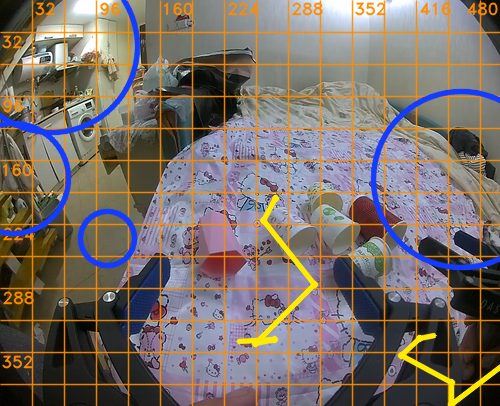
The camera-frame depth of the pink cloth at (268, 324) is 21.9cm.
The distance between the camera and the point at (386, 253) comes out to 23.9cm.
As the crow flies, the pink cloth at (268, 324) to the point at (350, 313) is 12.1cm.
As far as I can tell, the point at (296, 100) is 131.4cm from the camera.
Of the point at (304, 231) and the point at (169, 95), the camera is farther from the point at (169, 95).
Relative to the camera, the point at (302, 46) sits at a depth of 125.7cm.
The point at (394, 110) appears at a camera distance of 105.9cm.
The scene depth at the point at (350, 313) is 21.9cm.
